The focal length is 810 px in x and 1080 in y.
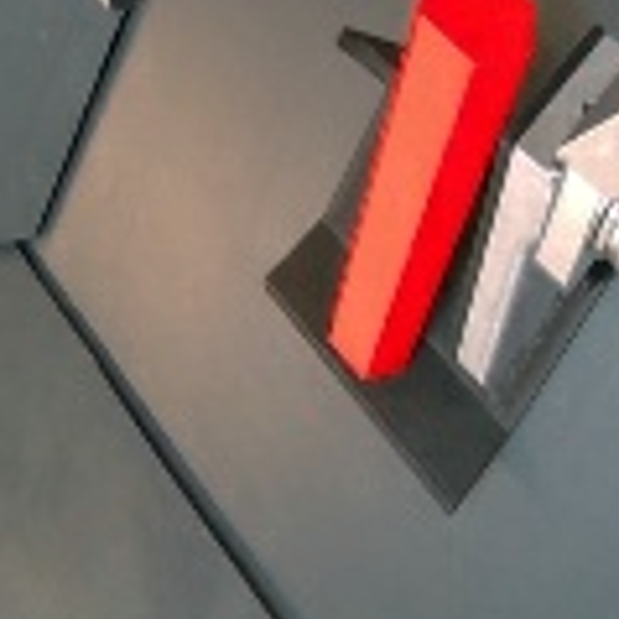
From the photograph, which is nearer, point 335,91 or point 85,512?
point 335,91

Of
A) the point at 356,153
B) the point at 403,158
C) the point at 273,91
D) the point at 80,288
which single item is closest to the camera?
the point at 403,158

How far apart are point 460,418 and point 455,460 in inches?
0.64

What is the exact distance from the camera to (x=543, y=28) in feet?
1.171

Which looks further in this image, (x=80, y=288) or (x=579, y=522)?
(x=80, y=288)

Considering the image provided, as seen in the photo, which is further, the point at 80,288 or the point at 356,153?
the point at 80,288

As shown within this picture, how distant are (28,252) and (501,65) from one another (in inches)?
14.41

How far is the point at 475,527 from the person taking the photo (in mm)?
393

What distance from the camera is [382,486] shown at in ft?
1.360

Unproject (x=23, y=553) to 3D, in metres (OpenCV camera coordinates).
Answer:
(-0.161, 0.103, 0.449)

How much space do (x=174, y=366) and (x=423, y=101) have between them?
0.244 m

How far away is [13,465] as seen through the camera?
467 millimetres

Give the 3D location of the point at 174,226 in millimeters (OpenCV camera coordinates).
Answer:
(-78, -36, 462)

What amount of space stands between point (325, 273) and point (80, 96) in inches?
7.20

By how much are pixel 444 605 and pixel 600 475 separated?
91 millimetres

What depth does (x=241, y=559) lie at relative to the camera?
1.510 ft

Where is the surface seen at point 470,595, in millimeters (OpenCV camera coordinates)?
(77, 103, 397)

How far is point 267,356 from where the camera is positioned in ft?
1.444

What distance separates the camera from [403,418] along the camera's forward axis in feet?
1.218

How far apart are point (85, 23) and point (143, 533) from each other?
221mm

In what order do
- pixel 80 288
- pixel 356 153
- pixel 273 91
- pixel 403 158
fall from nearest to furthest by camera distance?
1. pixel 403 158
2. pixel 356 153
3. pixel 273 91
4. pixel 80 288

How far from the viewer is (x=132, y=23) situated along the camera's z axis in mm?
463

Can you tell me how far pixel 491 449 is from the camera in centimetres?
37.0
